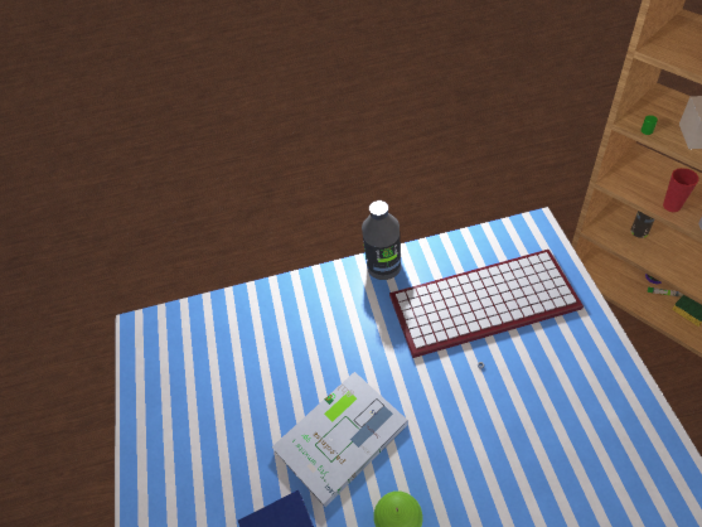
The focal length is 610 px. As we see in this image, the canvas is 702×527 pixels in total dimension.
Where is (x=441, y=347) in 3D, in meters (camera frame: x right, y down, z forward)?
(0.148, 0.137, 1.002)

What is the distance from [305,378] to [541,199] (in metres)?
1.596

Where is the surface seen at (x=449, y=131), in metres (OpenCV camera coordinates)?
(0.419, -0.562, 2.601)

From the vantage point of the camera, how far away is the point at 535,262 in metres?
1.078

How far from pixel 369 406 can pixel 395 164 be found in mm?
1692

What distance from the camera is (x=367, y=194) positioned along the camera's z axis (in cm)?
242.3

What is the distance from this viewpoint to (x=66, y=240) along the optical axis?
2.433 meters

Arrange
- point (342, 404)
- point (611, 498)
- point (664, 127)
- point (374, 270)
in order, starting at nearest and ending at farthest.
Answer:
point (611, 498) < point (342, 404) < point (374, 270) < point (664, 127)

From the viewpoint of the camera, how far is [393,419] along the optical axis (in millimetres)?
931

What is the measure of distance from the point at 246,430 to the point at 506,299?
476 millimetres

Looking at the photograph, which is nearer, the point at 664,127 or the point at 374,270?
the point at 374,270

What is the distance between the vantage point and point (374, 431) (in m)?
0.922

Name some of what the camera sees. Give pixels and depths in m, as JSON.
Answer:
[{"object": "keyboard", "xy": [483, 303], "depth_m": 1.038}, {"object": "bottle", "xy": [382, 242], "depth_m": 1.024}, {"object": "book", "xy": [339, 438], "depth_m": 0.922}]

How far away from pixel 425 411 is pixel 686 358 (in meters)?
1.299

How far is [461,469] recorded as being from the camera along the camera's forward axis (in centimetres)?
89.0

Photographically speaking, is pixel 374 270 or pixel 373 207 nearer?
pixel 373 207

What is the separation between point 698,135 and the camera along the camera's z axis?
1454mm

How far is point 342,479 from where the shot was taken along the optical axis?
884mm
